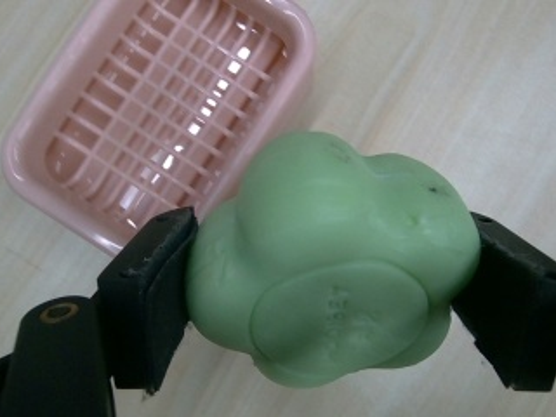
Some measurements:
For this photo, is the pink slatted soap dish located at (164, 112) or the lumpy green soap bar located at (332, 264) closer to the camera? lumpy green soap bar
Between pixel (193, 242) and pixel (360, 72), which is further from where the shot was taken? pixel (360, 72)
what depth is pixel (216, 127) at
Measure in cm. 17
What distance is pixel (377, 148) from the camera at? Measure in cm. 18
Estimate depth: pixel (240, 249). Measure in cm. 7
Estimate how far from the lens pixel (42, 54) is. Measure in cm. 18
